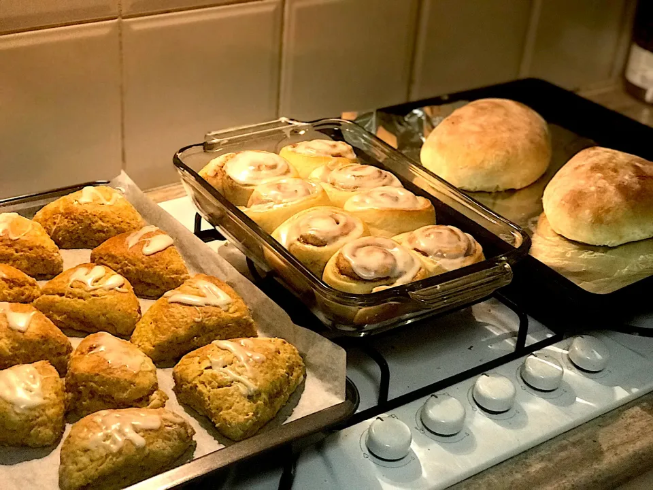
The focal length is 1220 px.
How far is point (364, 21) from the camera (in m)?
1.415
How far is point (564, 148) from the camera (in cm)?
146.7
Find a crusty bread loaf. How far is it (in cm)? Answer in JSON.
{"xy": [488, 146], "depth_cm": 134.0}
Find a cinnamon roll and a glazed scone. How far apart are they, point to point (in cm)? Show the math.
Cinnamon roll: at (373, 265), depth ~ 106.6 cm
Glazed scone: at (239, 382), depth ~ 100.8 cm
Gap across the image ~ 14.8 cm
Depth gap = 106.6 - 100.8 = 5.8 cm
Distance = sqrt(gap across the image**2 + depth gap**2) = sqrt(14.8**2 + 5.8**2) = 15.9 cm
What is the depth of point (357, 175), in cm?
121.7
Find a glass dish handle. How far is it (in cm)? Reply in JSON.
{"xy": [466, 286], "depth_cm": 108.3}
